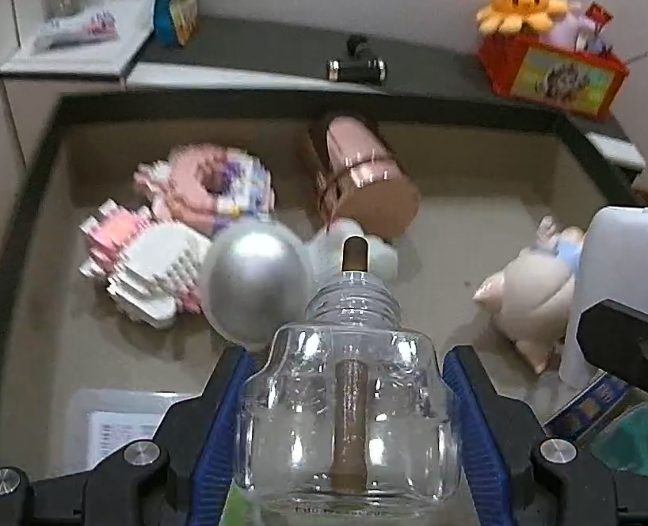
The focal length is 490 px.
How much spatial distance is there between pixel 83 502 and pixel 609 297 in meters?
0.135

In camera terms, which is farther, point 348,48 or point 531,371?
point 348,48

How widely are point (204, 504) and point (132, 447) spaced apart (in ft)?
0.055

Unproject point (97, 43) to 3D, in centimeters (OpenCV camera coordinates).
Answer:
(-48.2, -45.3, 87.4)

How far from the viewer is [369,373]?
0.341 ft

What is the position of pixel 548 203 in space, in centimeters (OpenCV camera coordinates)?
(13.9, -3.6, 27.8)

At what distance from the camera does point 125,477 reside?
72 mm

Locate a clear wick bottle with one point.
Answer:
(348, 417)

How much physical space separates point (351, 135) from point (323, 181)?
0.027 m

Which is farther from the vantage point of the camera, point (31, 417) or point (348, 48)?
point (348, 48)

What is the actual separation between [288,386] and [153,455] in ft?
0.106

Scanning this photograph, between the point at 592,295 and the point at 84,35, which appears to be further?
the point at 84,35

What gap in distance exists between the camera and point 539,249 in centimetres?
19.5

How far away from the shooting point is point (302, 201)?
0.247 m

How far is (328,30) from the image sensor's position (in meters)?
1.116

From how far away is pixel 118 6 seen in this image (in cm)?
98.0

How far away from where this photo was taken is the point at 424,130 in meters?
0.250

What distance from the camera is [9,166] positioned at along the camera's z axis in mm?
939
